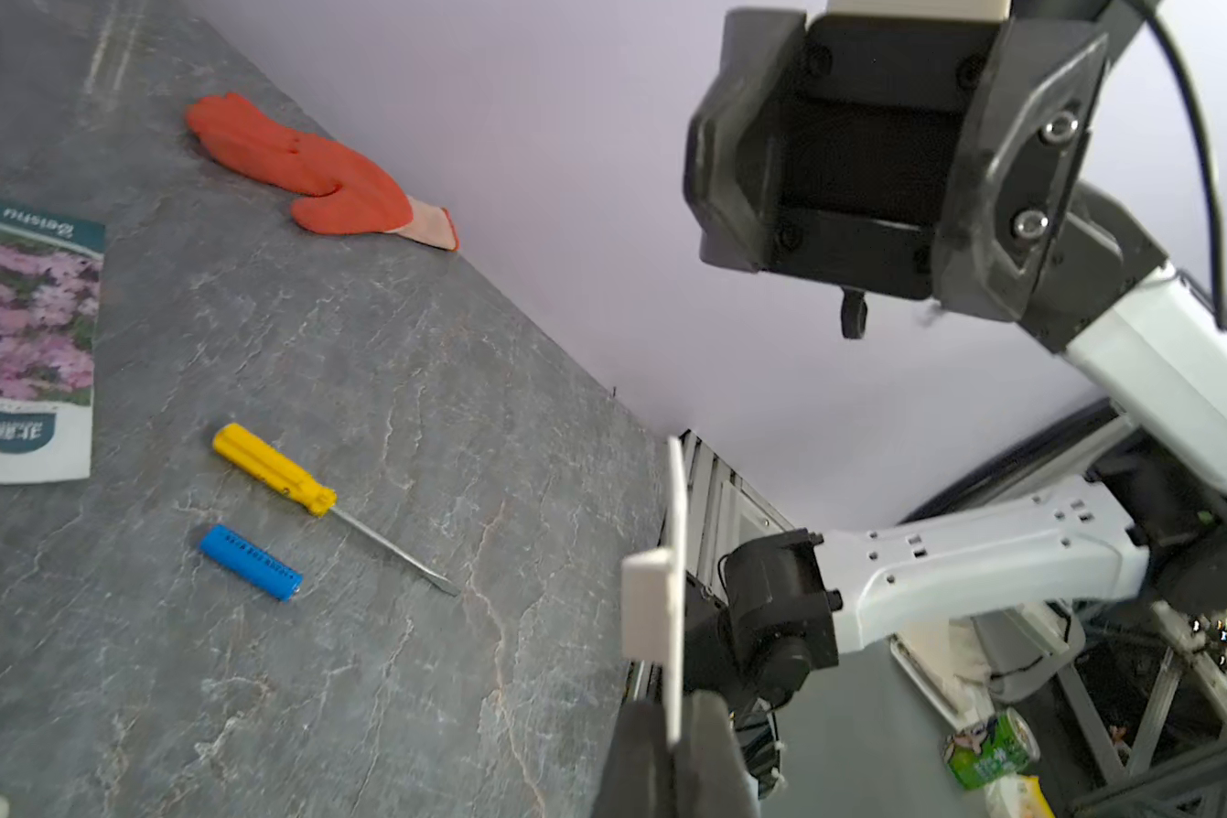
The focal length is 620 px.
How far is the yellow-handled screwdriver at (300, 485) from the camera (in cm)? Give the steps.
Real span ≈ 15.2 cm
Opposite edges: (218, 432), (450, 582)
Apparent span = √((450 − 218)² + (582 − 432)²) = 276 px
Depth = focal length × real span / apparent span = 620 × 15.2 / 276 = 34.1 cm
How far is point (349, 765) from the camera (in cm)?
29.5
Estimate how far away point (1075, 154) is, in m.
0.142
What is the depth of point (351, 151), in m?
0.588
